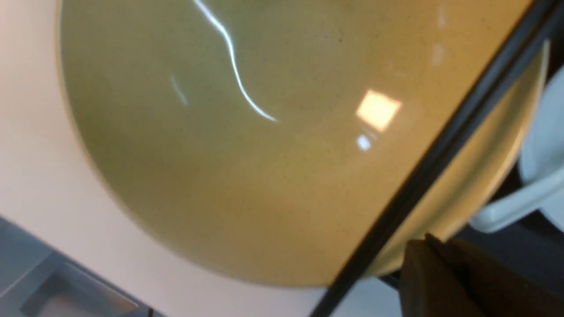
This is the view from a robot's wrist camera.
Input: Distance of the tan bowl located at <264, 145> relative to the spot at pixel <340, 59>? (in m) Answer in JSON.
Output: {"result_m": 0.072}
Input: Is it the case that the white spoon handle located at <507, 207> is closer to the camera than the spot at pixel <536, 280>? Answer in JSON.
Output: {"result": true}
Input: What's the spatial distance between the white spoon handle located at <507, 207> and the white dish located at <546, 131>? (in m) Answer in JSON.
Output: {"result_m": 0.056}
